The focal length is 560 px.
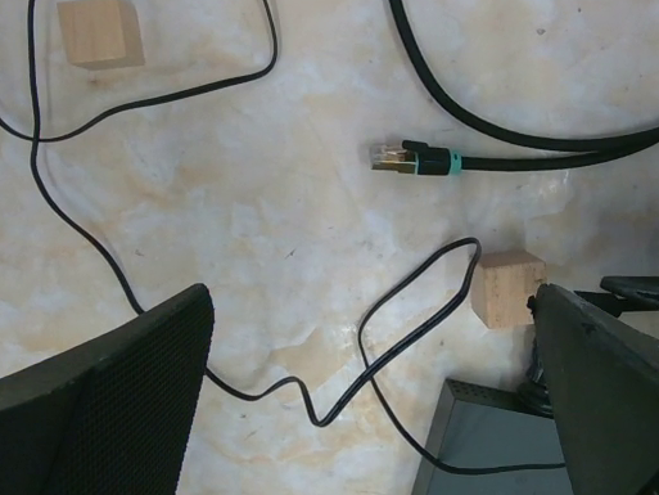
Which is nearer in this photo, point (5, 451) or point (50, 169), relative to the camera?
point (5, 451)

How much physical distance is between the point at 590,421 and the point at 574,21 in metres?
0.221

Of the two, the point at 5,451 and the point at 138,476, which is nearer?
the point at 5,451

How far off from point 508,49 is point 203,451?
258 millimetres

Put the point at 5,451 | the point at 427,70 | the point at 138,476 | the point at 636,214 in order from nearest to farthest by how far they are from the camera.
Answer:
the point at 5,451, the point at 138,476, the point at 427,70, the point at 636,214

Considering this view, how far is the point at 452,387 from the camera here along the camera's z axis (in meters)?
0.282

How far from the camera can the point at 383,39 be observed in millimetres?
261

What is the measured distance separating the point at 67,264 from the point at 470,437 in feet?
0.710

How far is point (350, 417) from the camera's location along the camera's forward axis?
0.298 meters

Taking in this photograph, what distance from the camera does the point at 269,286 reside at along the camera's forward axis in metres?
0.285

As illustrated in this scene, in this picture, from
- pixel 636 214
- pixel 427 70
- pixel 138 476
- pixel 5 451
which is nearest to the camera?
pixel 5 451

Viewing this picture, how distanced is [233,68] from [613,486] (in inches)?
9.11

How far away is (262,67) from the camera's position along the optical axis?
0.264 metres

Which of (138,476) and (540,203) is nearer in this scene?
(138,476)

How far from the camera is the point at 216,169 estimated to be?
0.273m

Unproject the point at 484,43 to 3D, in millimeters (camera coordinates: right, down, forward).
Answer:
(76, -100, 262)

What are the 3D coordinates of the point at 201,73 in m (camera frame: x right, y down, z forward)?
(-0.060, -0.082, 0.265)

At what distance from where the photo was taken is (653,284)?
24.8cm

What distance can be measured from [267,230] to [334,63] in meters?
0.087

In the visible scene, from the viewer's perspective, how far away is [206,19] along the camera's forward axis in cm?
26.0

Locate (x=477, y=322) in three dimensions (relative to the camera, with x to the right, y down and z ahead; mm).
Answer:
(78, 39, 288)

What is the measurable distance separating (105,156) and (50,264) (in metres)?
0.060

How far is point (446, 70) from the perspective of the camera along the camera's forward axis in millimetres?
264
